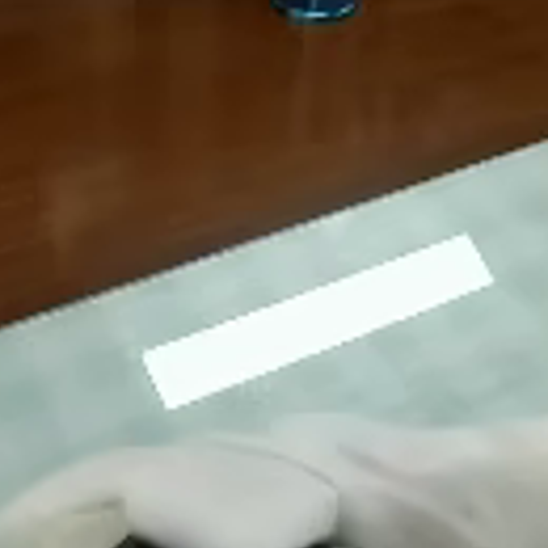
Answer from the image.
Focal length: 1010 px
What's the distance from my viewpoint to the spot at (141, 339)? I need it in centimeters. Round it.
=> 86 centimeters
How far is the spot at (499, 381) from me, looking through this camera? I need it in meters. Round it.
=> 0.86 meters
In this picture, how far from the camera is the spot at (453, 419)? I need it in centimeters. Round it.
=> 82 centimeters
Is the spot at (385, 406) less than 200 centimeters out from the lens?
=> Yes
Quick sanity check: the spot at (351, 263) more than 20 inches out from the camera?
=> Yes
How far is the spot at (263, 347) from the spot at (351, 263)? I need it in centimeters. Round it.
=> 14 centimeters
